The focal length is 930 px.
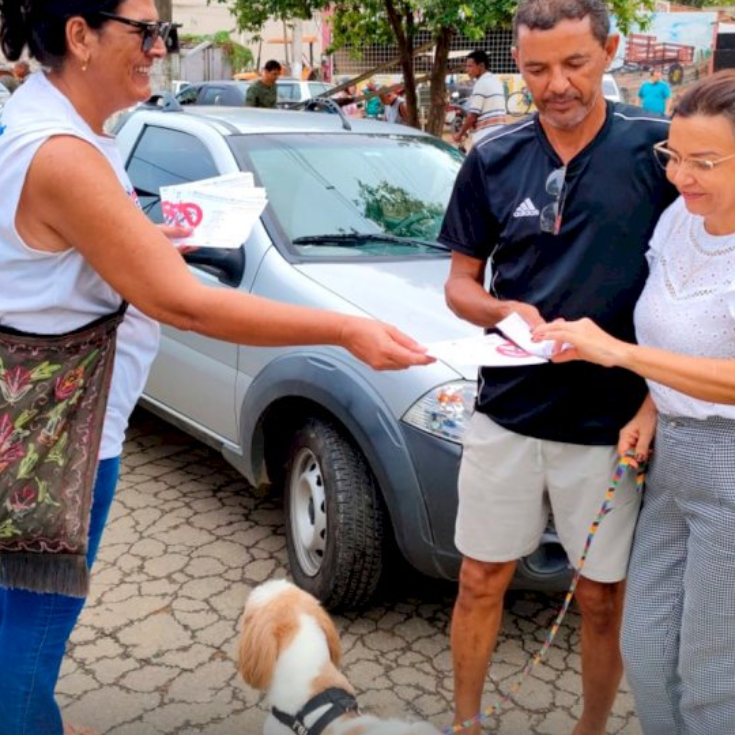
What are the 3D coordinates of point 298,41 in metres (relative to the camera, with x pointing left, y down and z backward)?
(2.50, -11.85, -33.42)

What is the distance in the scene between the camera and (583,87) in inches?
87.2

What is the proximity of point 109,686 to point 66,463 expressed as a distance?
137 cm

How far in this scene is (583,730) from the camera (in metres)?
2.63

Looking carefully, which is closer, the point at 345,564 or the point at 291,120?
the point at 345,564

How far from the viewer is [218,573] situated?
3.79m

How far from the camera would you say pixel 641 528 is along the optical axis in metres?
2.29

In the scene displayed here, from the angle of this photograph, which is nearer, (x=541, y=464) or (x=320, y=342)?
(x=320, y=342)

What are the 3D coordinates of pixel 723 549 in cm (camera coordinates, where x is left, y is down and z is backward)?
(-77, 39, -204)

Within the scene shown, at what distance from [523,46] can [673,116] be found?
44 cm

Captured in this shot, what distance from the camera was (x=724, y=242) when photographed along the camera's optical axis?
1996mm

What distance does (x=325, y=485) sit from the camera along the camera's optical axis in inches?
129

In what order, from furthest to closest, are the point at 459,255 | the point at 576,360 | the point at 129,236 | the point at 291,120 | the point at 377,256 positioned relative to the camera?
the point at 291,120
the point at 377,256
the point at 459,255
the point at 576,360
the point at 129,236

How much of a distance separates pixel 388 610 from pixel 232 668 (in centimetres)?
65

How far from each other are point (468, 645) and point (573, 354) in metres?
1.04

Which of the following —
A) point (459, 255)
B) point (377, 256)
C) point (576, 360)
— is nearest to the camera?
point (576, 360)

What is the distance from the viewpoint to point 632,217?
2.25 m

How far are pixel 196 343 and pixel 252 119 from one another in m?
1.23

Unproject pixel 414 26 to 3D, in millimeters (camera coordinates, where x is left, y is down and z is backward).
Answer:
(-459, -3334, -8980)

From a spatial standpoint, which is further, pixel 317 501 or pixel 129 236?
pixel 317 501

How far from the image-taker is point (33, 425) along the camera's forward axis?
1975 millimetres

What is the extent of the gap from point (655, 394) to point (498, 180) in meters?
0.68

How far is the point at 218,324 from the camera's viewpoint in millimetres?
1915
